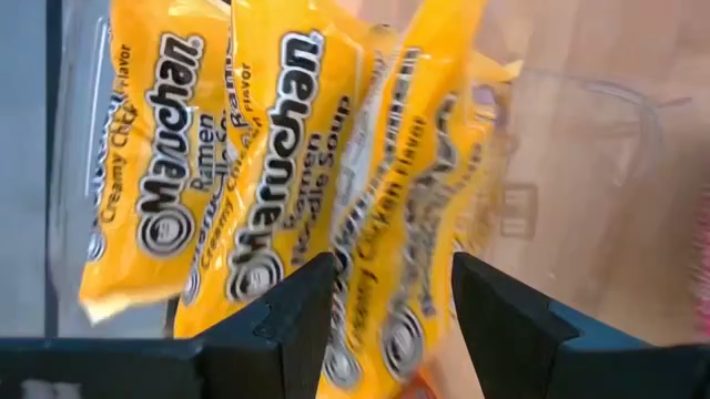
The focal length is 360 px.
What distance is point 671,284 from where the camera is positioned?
18.5cm

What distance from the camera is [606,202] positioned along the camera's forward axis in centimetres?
18.8

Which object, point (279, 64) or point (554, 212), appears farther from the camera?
point (554, 212)

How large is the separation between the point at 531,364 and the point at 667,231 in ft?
0.57

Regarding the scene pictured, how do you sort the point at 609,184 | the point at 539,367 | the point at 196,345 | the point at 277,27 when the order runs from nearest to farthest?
the point at 196,345, the point at 539,367, the point at 277,27, the point at 609,184

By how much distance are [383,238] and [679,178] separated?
172mm

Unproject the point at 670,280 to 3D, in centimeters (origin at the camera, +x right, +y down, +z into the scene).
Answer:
(16.3, 4.1, 18.5)

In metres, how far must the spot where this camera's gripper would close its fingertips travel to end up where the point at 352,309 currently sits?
0.02

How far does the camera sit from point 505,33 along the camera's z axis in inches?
7.51

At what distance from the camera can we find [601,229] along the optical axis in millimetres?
190

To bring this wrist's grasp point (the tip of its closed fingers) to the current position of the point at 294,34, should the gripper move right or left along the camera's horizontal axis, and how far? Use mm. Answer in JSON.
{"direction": "left", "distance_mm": 30}

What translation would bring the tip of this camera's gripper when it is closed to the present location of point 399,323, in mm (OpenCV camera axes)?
(3, 18, 1)

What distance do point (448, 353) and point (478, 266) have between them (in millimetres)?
146

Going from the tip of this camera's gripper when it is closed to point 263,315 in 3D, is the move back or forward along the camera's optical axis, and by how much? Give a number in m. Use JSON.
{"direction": "back", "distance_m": 0.043}

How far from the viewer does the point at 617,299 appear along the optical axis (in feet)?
0.63

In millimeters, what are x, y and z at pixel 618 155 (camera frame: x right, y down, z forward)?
(135, -25, 185)

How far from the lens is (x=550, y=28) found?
185 mm

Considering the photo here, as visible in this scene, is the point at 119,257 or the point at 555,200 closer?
the point at 119,257

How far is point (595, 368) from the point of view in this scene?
4.9 cm

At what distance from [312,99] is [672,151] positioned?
0.18 m

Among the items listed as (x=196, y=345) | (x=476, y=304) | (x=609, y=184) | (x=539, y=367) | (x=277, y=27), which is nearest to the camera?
(x=196, y=345)

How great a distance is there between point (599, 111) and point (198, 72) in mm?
193

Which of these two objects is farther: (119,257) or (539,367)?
(119,257)

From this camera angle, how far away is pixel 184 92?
0.452ft

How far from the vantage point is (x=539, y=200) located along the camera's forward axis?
0.644 ft

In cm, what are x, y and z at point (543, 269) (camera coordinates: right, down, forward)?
(10.3, 3.7, 20.0)
